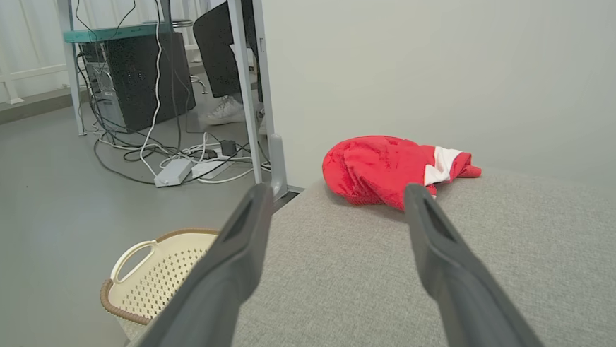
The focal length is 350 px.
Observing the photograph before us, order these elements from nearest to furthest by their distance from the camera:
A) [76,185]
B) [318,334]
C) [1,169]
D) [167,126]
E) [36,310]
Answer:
[318,334] → [36,310] → [76,185] → [1,169] → [167,126]

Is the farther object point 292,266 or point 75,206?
point 75,206

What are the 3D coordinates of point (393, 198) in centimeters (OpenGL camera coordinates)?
(9.1, -2.7, -35.2)

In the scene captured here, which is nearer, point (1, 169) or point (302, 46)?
point (302, 46)

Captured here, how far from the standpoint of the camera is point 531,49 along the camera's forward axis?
63.2 cm

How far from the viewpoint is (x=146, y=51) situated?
1.936 metres

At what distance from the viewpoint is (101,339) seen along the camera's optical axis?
2.402 ft

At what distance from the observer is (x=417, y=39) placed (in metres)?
0.739

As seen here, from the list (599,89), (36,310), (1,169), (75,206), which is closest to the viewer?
(599,89)

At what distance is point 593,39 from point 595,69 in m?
0.055

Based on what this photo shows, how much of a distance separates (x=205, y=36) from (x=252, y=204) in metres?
2.141

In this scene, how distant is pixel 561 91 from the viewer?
627 mm

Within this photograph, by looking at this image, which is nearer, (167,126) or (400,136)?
(400,136)

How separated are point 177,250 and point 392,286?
0.605 metres

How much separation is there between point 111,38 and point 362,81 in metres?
1.443

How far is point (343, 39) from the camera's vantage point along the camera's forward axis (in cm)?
82.5

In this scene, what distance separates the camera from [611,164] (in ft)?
2.037

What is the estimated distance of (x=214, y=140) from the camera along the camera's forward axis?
5.499 ft

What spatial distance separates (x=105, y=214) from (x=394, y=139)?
1106 millimetres

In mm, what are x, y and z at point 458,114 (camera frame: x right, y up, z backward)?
(344, 135, -748)

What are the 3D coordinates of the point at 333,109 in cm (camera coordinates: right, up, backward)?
(7.1, 17.0, -91.0)

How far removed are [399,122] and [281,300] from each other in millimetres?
648

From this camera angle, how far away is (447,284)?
7.0 cm
